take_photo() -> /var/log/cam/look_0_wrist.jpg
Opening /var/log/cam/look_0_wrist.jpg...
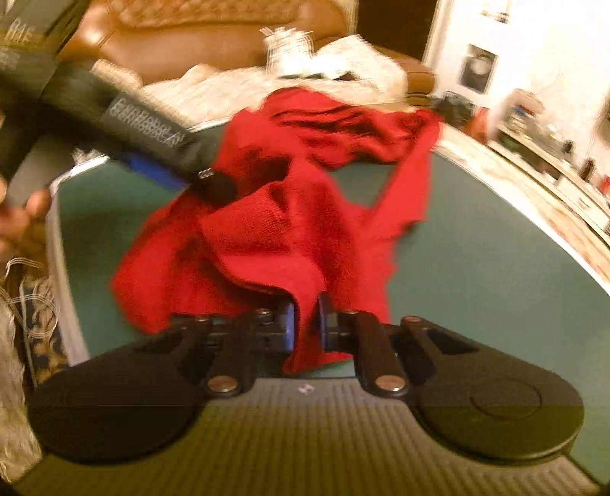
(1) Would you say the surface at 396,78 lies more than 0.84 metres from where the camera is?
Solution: yes
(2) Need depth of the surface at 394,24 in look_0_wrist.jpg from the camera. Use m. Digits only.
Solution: 2.03
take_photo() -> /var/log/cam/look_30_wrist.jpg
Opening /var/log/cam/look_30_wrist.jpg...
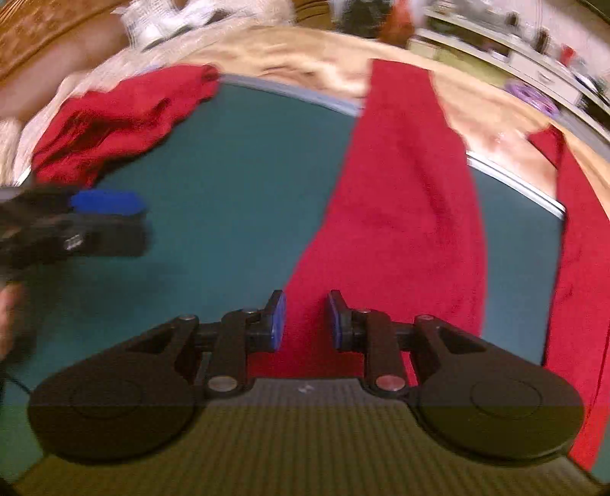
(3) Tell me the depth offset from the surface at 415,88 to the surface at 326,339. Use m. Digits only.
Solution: -0.17
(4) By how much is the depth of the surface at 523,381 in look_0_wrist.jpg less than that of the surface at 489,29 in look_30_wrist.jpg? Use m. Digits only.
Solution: 0.98
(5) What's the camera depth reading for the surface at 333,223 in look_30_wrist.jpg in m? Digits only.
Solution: 0.19
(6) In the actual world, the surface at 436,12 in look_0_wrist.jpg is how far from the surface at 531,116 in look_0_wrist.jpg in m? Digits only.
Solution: 1.16
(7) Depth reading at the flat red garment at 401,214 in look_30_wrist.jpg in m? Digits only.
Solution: 0.20
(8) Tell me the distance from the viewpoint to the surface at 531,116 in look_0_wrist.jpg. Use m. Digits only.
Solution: 1.39
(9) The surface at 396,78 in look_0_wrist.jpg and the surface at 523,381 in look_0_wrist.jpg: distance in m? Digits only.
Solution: 1.40
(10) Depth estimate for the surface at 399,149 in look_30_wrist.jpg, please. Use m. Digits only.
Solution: 0.23
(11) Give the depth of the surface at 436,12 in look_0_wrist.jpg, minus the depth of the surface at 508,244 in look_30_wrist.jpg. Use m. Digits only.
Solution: 1.47
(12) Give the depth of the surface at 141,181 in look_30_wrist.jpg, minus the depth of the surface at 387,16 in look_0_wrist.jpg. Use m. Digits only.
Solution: -1.82
